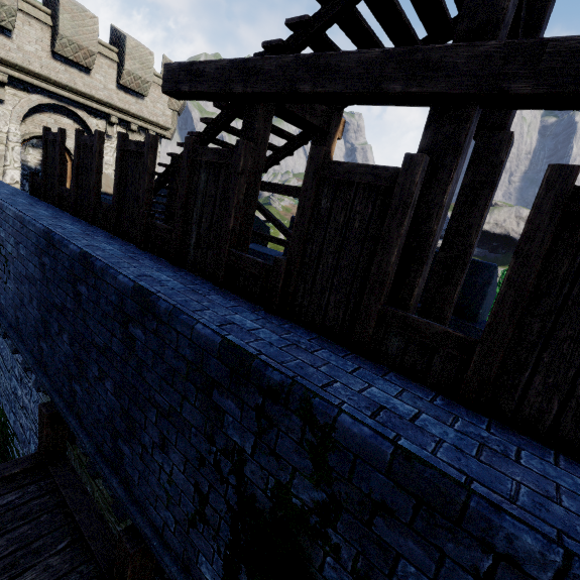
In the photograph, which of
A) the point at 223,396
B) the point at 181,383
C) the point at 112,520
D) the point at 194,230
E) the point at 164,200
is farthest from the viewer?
the point at 164,200

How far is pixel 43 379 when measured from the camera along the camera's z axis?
218 inches

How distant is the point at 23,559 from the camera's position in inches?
168

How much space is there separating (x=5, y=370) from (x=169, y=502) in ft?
32.3

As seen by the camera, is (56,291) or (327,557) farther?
(56,291)

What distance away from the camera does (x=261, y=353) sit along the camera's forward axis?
97.4 inches

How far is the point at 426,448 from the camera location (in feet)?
5.73

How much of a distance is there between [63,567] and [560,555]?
571cm

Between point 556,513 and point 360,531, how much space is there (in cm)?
100

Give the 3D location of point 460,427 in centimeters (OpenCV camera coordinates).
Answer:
(111, 89, 203)

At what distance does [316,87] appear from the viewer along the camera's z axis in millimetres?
3358

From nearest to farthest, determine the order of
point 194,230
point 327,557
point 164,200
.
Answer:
point 327,557
point 194,230
point 164,200

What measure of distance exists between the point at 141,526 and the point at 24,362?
5.39m

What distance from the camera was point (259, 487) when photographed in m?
2.39

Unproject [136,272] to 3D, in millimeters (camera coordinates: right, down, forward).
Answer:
(-1801, -196, 3873)

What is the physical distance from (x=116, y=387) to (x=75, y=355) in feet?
4.29

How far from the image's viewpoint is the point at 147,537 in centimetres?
343

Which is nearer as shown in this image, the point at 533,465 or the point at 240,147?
the point at 533,465

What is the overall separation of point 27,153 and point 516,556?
86.0 ft

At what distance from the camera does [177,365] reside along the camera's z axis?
9.91ft

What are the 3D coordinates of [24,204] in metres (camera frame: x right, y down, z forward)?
(-5.58, -1.80, 7.05)

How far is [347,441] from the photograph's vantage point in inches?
74.4

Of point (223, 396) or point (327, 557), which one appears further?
point (223, 396)
